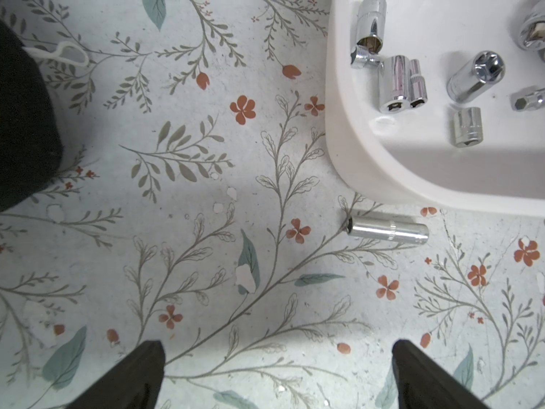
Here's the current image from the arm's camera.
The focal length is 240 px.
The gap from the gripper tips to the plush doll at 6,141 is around one hundred thirty-three millimetres.
